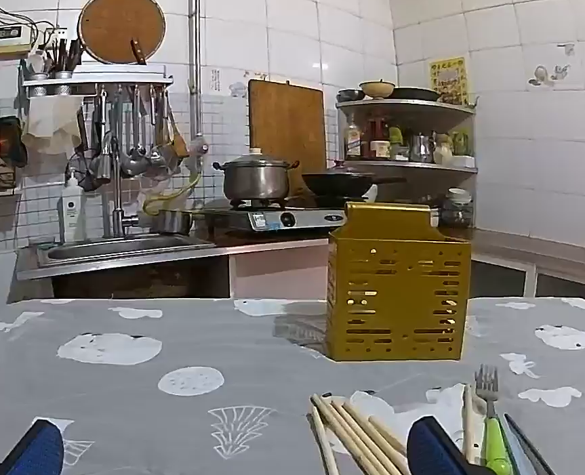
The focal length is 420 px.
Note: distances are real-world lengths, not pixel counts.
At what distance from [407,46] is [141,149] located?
1786mm

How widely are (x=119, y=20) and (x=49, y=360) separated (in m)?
1.590

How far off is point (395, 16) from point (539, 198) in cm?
145.6

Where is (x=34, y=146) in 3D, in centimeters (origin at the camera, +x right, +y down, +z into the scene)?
(-88.2, -35.6, 125.4)

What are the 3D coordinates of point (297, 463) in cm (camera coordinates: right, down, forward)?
(0.7, 14.8, 25.0)

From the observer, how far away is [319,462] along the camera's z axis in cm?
25.2

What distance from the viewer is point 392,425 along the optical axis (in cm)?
30.1

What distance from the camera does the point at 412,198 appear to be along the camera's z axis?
240.6 cm

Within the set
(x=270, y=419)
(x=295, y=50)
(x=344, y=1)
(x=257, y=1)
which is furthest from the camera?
(x=344, y=1)

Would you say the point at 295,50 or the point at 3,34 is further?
the point at 295,50

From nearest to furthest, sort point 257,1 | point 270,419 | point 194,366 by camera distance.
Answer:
point 270,419, point 194,366, point 257,1

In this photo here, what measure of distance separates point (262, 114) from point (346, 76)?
25.35 inches

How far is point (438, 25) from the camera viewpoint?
2.175m

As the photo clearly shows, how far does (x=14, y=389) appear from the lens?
0.305 metres

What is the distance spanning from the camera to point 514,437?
0.894ft

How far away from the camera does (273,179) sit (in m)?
1.532

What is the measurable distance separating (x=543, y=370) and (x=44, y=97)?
1567 mm

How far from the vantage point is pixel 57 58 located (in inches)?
51.64

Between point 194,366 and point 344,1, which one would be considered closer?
point 194,366

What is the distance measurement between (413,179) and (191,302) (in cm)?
200.3

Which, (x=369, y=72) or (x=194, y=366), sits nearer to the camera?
(x=194, y=366)

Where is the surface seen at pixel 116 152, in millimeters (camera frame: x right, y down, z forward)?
(-637, -334, 1445)

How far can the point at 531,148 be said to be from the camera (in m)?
1.839
